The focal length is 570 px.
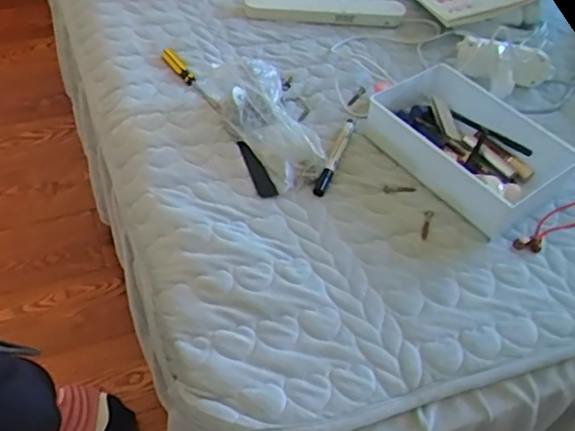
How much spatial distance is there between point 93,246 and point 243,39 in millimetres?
514

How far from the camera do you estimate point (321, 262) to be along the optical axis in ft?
1.999

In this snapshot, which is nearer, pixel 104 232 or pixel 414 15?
pixel 414 15

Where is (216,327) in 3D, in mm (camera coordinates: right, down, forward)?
(-69, 109, 546)

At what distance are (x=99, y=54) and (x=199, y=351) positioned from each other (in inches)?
19.20

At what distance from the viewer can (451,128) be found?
78.1 centimetres

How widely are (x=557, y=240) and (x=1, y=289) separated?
92.7cm

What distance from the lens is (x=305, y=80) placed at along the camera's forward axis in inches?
32.64

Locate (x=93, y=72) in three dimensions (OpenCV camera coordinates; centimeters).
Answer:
(-27.2, -20.0, 78.2)

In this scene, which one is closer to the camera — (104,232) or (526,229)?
(526,229)

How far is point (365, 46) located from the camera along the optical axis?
0.900 metres

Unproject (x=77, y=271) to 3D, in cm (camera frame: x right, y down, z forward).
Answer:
(-40.4, 10.7, 107.3)

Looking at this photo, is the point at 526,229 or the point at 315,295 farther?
the point at 526,229

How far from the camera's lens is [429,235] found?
65.7 centimetres

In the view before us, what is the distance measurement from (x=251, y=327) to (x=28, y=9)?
1292 mm

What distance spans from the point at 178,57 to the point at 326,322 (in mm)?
441

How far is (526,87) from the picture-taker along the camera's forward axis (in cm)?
87.6

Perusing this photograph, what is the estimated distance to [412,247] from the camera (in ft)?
2.109

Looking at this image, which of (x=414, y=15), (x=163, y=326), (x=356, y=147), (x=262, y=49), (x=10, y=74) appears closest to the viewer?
(x=163, y=326)

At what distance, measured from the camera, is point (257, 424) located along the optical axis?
491 millimetres

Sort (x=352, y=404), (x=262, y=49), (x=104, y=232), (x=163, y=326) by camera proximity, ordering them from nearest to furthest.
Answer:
1. (x=352, y=404)
2. (x=163, y=326)
3. (x=262, y=49)
4. (x=104, y=232)

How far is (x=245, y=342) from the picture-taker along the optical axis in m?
0.540

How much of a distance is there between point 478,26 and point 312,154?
44.2 cm
